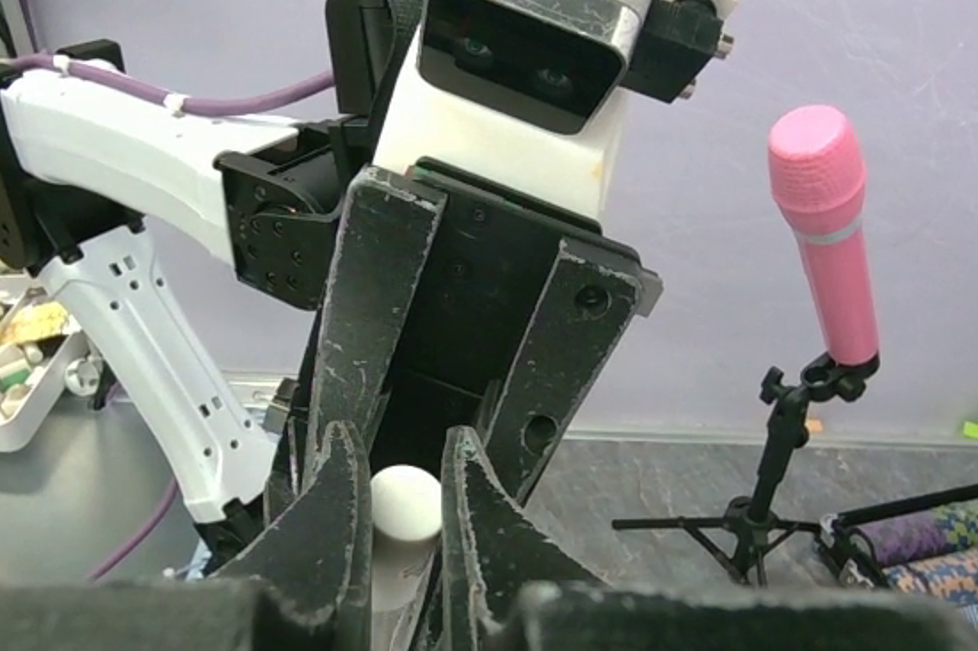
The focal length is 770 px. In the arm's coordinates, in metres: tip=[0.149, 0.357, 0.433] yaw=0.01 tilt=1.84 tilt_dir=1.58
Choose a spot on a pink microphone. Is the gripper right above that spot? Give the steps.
Pink microphone: pixel (817, 166)
Where the gripper would land: below the image
Gap right in the image ≈ 0.195 m
Gap up in the image ≈ 0.246 m
Image right, in the arm's axes = (cos(yaw), sin(yaw)) = (cos(0.01), sin(0.01)) = (1.000, 0.010)
Image up, in the arm's axes = (-sin(yaw), cos(yaw)) = (-0.010, 1.000)
Move = gap right × image right + gap up × image up = 0.195 × (1.000, 0.010) + 0.246 × (-0.010, 1.000) = (0.193, 0.248) m
Goal = tip + move = (0.149, 0.357) + (0.193, 0.248) = (0.342, 0.605) m
Distance to move = √(0.193² + 0.248²) = 0.314 m
Lined up (within 0.02 m)? 0.314 ≥ 0.02, so no
